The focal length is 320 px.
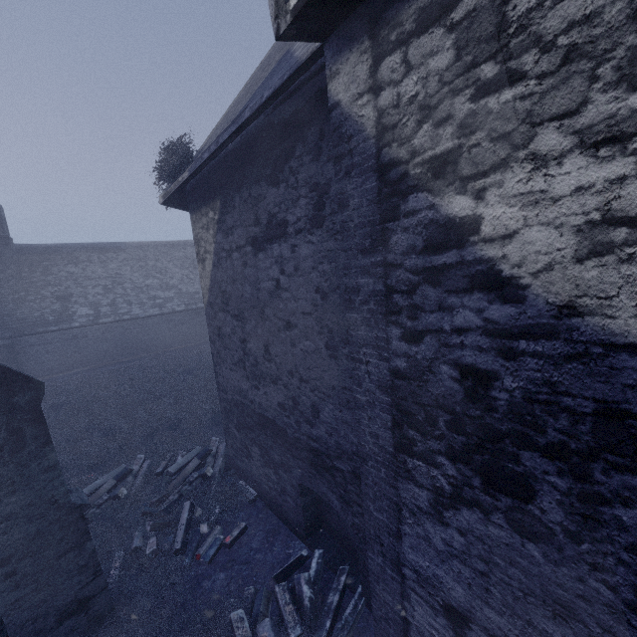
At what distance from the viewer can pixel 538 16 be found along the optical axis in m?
1.44

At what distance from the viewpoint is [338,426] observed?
4.46m

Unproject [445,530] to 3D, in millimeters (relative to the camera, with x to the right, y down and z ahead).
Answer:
(946, 1583, 2373)

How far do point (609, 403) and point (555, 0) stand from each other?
1806mm

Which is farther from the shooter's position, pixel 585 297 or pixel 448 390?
pixel 448 390

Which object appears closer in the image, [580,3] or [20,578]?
[580,3]

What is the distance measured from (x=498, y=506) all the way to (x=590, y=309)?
1.34 meters

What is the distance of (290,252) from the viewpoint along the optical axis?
4523 millimetres

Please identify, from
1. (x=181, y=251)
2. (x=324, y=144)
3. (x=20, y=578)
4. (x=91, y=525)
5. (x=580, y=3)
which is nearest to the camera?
(x=580, y=3)

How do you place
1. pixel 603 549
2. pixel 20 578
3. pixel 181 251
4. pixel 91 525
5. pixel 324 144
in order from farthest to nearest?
pixel 181 251
pixel 91 525
pixel 20 578
pixel 324 144
pixel 603 549

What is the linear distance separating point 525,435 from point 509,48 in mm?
2003

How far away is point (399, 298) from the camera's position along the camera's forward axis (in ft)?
7.66

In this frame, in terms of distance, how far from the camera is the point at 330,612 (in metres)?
4.68

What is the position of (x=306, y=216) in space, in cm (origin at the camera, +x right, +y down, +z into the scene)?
(-16, -131, 409)

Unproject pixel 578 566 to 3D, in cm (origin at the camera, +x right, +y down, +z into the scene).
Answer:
(139, 132, 170)

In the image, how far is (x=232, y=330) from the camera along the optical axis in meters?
6.79

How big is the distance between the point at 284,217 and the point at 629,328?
12.8ft

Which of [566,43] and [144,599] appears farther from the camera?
[144,599]

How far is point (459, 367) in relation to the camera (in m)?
2.05

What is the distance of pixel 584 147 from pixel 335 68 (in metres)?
1.87

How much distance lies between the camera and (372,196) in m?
2.37

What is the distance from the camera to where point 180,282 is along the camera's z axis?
2761 cm

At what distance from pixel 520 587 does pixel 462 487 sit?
0.62 meters
